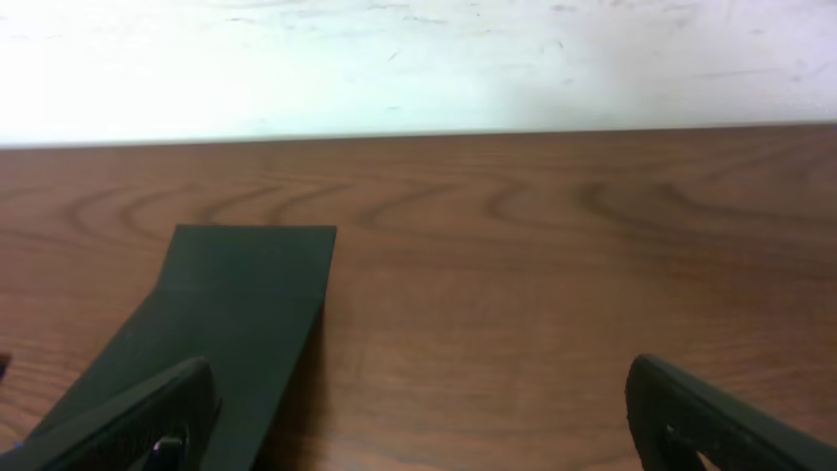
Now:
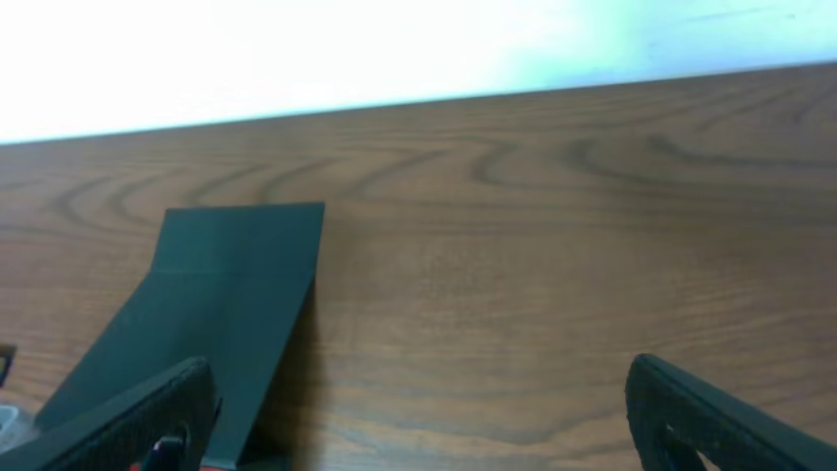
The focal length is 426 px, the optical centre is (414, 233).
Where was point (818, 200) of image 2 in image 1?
[820, 256]
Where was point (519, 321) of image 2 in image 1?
[527, 359]
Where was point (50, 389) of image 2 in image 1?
[46, 403]
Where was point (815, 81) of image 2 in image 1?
[816, 141]
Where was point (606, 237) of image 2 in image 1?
[614, 280]
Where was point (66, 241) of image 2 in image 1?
[71, 250]
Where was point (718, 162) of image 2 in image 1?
[724, 213]
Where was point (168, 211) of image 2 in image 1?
[177, 227]
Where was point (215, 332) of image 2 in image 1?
[220, 354]
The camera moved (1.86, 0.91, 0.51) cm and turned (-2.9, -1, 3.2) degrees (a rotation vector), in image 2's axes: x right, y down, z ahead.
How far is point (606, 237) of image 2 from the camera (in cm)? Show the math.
Same point in image 1: (614, 280)
Lens distortion: small
With the camera's turn undone = (614, 280) rotated by (2.9, 1, -3.2) degrees = (624, 247)
Parallax in x = 624 - 606 = 18 px
Pixels from centre = 624 - 414 = 210 px
Depth = (focal length * move right - pixels from centre * move ahead) / parallax = (426 * 1.86 - 210 * 0.51) / 18 = (792.36 - 107.1) / 18 = 685.26 / 18 = 38.1 cm
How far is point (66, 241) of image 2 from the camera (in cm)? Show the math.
Same point in image 1: (71, 250)
Lens distortion: small
With the camera's turn undone = (71, 250) rotated by (2.9, 1, -3.2) degrees = (85, 247)
Parallax in x = 85 - 66 = 19 px
Pixels from centre = 85 - 414 = -329 px
Depth = (focal length * move right - pixels from centre * move ahead) / parallax = (426 * 1.86 - (-329) * 0.51) / 19 = (792.36 - (-167.79)) / 19 = 960.15 / 19 = 50.5 cm
